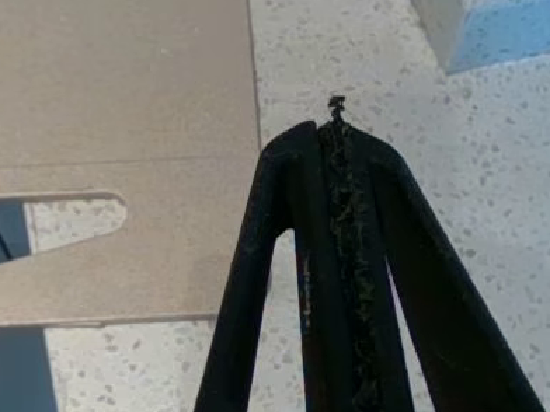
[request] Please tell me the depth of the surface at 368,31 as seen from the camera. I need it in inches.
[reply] ~14.5 inches.
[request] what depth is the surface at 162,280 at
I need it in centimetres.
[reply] ~31.4 centimetres.
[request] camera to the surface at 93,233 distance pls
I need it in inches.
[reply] ~12.8 inches.
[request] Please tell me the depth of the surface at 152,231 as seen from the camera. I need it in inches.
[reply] ~12.7 inches.
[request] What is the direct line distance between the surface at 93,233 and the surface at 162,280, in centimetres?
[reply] ~3.3 centimetres.
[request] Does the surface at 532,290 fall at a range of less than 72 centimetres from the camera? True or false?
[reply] True.
